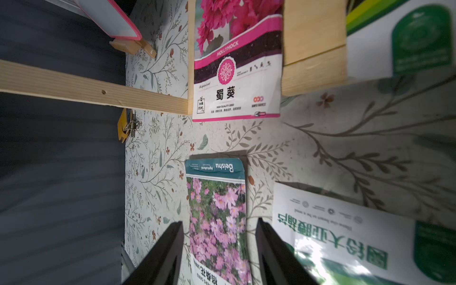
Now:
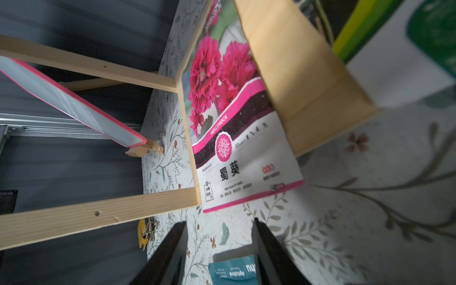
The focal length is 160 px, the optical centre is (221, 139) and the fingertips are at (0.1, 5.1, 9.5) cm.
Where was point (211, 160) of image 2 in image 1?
[211, 80]
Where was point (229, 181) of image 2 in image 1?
[223, 101]
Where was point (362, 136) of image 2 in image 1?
[330, 97]
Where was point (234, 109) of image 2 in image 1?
[247, 38]
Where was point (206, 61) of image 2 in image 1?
out of view
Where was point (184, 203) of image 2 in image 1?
[177, 109]
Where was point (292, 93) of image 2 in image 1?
[300, 43]
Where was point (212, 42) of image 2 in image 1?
out of view
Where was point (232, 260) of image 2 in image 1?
[205, 159]
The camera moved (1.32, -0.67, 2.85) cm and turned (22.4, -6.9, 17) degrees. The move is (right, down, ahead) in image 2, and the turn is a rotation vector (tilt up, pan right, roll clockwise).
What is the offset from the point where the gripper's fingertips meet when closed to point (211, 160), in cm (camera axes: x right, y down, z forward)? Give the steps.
In image 1: (211, 80)
Lens distortion: small, but non-square pixels can throw off triangulation
Depth ≈ 16.1 cm
Right of the camera ≈ -1.0 cm
Down from the camera ≈ 1.9 cm
From the fingertips = (right, down, depth) - fingertips = (-1.0, 1.9, 16.1) - (0.1, 5.1, 9.5) = (-1.1, -3.2, 6.6) cm
Is that point where the fingertips would close? no
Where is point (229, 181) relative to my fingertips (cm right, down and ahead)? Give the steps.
In image 1: (223, 101)
Lens distortion: small, but non-square pixels can throw off triangulation
Depth ≈ 13.6 cm
Right of the camera ≈ 0.8 cm
Down from the camera ≈ 3.3 cm
From the fingertips = (right, down, depth) - fingertips = (0.8, 3.3, 13.6) - (0.1, 5.1, 9.5) = (0.7, -1.8, 4.1) cm
Is that point where the fingertips would close? no
